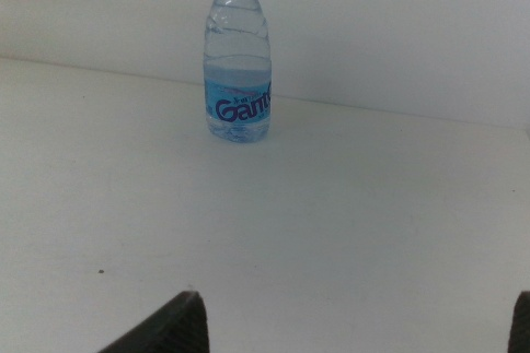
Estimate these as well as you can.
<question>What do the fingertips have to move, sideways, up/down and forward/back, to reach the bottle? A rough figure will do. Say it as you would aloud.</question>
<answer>left ninety-seven millimetres; up forty-seven millimetres; forward three hundred eighty-two millimetres</answer>
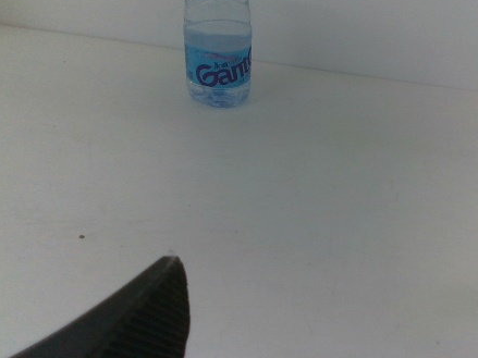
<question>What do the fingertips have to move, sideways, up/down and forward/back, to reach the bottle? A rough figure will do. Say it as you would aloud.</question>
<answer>left ninety-six millimetres; up fifty-two millimetres; forward three hundred eighty-one millimetres</answer>
